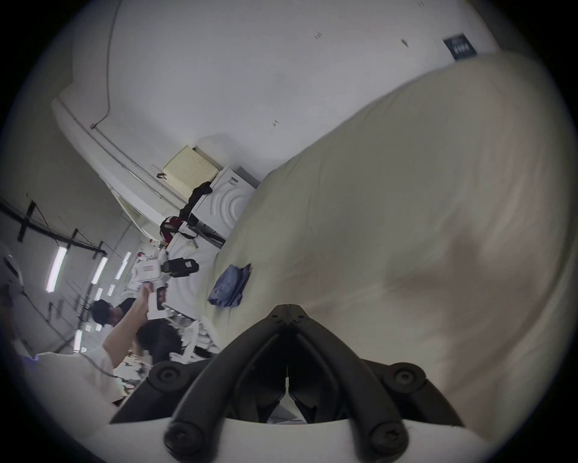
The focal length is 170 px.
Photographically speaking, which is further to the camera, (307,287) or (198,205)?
(198,205)

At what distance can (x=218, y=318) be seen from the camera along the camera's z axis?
1.825 ft

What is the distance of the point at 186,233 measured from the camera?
1080 millimetres

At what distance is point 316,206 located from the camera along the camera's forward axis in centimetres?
47.7

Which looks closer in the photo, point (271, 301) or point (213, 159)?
point (271, 301)

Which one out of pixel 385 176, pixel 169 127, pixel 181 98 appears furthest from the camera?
pixel 169 127

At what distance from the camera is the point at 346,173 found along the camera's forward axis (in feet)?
1.482

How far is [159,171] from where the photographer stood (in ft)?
5.578

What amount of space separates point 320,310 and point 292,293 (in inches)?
3.61

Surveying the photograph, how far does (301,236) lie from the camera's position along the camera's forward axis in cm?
45.1

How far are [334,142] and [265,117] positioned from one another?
647mm

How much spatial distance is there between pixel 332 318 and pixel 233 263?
1.971 ft

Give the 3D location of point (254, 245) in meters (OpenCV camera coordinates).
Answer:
(-0.139, 0.056, 0.675)

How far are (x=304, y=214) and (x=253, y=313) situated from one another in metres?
0.310

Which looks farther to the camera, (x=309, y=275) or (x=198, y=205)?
(x=198, y=205)

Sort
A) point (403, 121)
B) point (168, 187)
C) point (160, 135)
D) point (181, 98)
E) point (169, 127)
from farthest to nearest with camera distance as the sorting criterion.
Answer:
point (168, 187)
point (160, 135)
point (169, 127)
point (181, 98)
point (403, 121)

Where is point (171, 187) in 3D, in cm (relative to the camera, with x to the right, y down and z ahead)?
(-148.0, -55.5, 178.2)

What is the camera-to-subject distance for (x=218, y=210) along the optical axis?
127.5 cm

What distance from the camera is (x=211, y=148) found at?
4.730ft

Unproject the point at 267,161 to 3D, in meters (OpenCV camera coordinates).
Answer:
(-0.186, -0.605, 1.382)

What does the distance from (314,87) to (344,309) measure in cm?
108.1

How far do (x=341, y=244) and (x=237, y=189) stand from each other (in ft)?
4.236

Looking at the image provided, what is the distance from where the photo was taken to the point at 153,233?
311.6 centimetres
